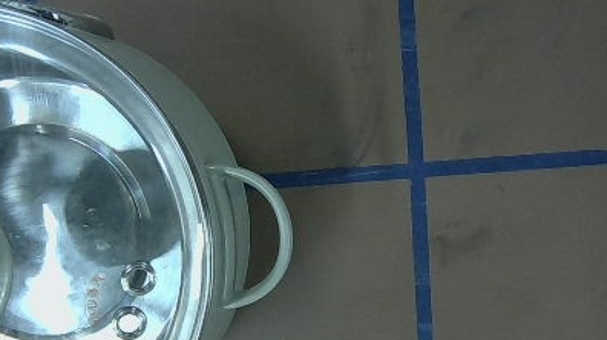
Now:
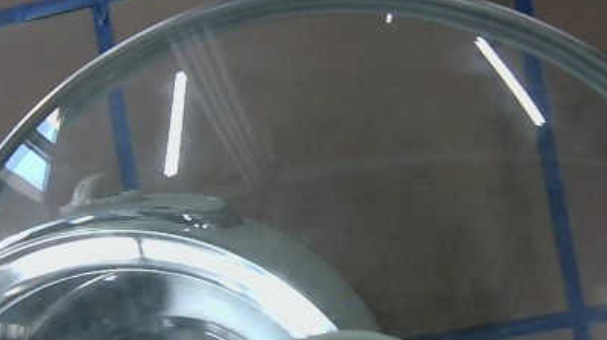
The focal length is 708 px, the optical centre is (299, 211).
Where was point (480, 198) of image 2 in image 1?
[343, 55]
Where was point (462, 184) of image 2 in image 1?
[329, 41]
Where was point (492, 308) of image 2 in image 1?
[342, 155]
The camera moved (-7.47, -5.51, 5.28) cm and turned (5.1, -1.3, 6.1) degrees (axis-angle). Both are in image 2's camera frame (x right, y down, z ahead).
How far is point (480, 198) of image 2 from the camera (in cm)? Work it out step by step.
Same point in image 1: (343, 55)
Lens distortion: small
Without the rotation = (343, 55) rotated by (-5.1, 1.3, -6.1) degrees = (345, 115)
Shift in x = 345 − 480 = -135 px
Pixels from centre = 345 − 299 = 46 px
Depth = (focal length × move right − pixels from centre × move ahead) / shift = (708 × (-7.47) − 46 × 5.28) / (-135) = (-5288.76 − 242.88) / (-135) = -5531.64 / (-135) = 41.0 cm
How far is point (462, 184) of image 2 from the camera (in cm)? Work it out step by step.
Same point in image 1: (329, 41)
Lens distortion: small
Without the rotation = (329, 41) rotated by (-5.1, 1.3, -6.1) degrees = (330, 103)
Shift in x = 330 − 462 = -132 px
Pixels from centre = 330 − 299 = 31 px
Depth = (focal length × move right − pixels from centre × move ahead) / shift = (708 × (-7.47) − 31 × 5.28) / (-132) = (-5288.76 − 163.68) / (-132) = -5452.44 / (-132) = 41.3 cm
